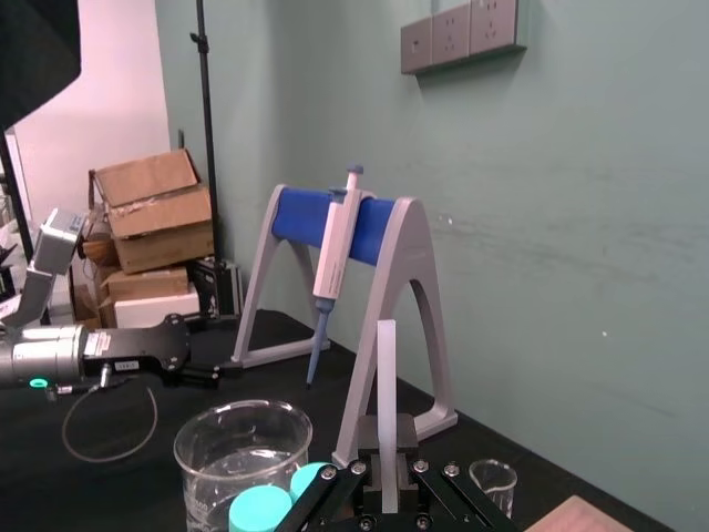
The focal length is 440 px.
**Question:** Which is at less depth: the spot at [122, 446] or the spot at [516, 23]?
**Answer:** Closer: the spot at [122, 446]

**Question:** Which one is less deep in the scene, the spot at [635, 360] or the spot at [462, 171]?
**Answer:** Should be the spot at [635, 360].

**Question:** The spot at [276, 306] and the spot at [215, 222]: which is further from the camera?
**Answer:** The spot at [276, 306], by depth.

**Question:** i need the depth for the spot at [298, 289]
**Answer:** Roughly 146.5 centimetres from the viewpoint.

